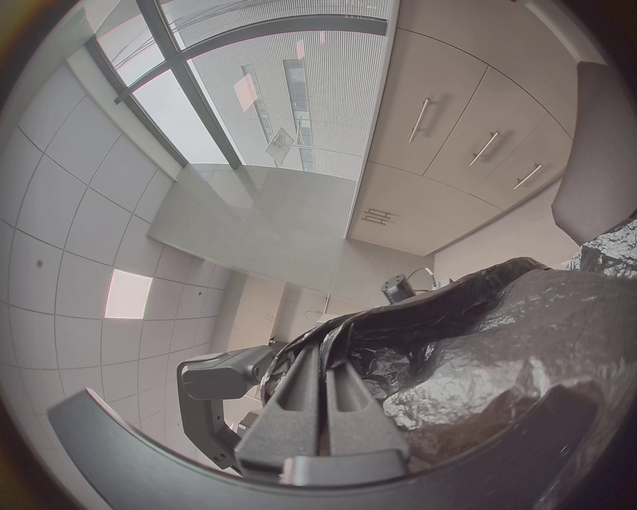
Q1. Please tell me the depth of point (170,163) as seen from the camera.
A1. I'd estimate 56.0in.

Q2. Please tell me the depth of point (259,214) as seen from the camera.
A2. I'd estimate 54.0in.

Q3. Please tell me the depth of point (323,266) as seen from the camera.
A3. I'd estimate 49.2in.

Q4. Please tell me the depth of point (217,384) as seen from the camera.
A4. I'd estimate 5.3in.

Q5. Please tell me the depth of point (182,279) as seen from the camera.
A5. I'd estimate 77.3in.

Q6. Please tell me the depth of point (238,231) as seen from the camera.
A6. I'd estimate 52.8in.

